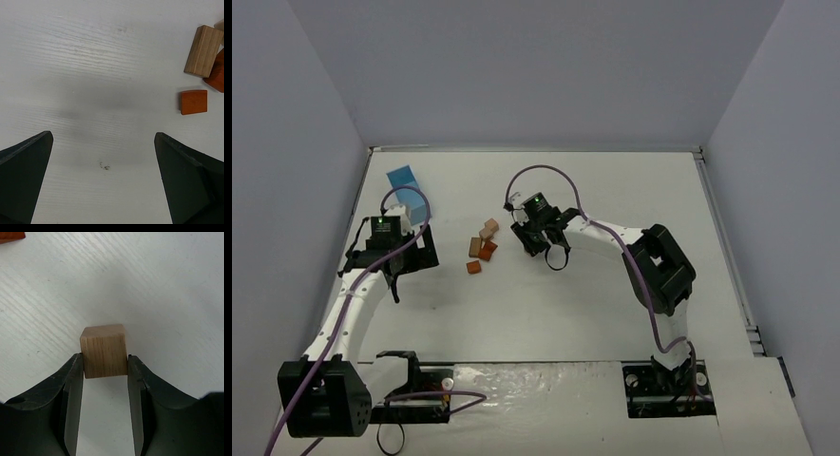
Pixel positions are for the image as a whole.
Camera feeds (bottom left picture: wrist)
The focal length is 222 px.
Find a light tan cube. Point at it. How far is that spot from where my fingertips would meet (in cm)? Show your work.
Where the fingertips would meet: at (105, 359), depth ≈ 14.9 cm
Light tan cube: at (104, 349), depth ≈ 14.3 cm
Forward = object depth − fingertip depth = 14.3 − 14.9 = -0.6 cm
Right of the fingertips ≈ -0.1 cm
Down from the fingertips ≈ -0.7 cm
Total distance = √(forward² + right² + down²) = √((-0.6)² + (-0.1)² + (-0.7)²) = 0.9 cm
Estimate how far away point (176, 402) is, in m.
0.069
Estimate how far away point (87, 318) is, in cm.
16.9
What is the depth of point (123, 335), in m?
0.142
